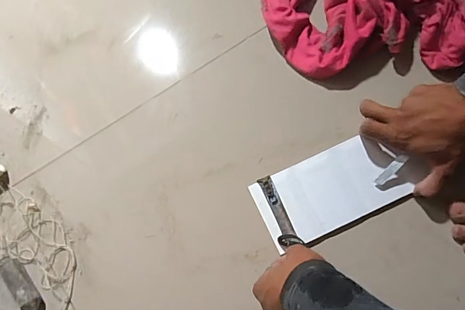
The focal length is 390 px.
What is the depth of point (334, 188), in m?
0.49
